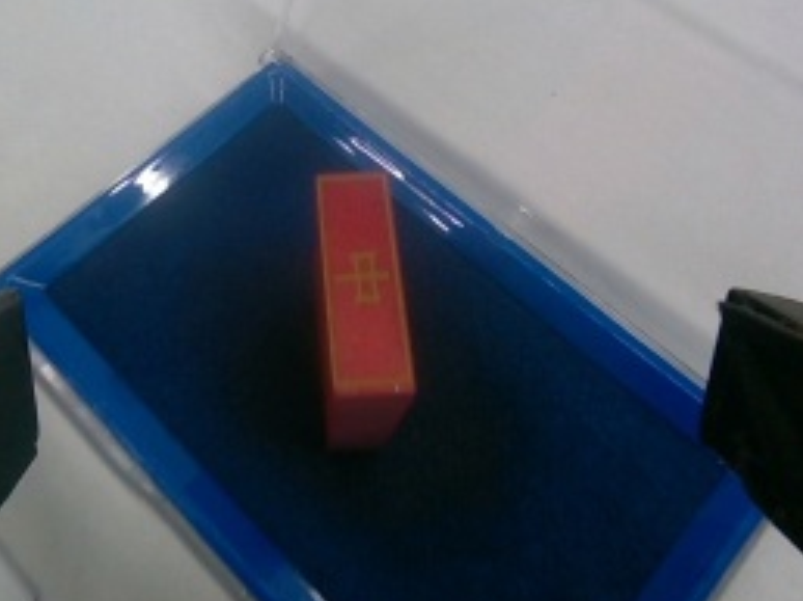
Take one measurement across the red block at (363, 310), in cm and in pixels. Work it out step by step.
Actual size ≈ 1.1 cm
Opposite edges: (323, 312), (407, 308)
Size in pixels = √((407 - 323)² + (312 - 308)²) = 84 px
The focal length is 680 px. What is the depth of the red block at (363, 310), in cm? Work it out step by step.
Depth = focal length · actual size / size in pixels = 680 · 1.1 / 84 = 8.9 cm
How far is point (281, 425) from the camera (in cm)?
12.4
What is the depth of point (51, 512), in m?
0.133
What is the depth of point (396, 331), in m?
0.086
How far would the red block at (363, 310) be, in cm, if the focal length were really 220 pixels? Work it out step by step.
Depth = focal length · actual size / size in pixels = 220 · 1.1 / 84 = 2.9 cm
